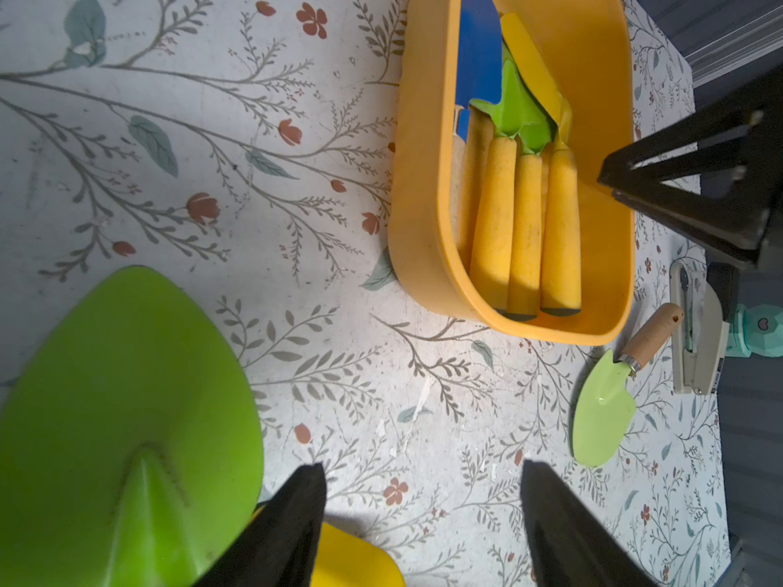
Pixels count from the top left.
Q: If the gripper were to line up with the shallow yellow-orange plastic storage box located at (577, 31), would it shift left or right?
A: right
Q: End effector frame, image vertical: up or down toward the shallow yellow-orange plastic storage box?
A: up
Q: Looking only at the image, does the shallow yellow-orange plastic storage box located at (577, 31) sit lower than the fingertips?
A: no
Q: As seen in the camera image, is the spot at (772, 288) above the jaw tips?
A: yes
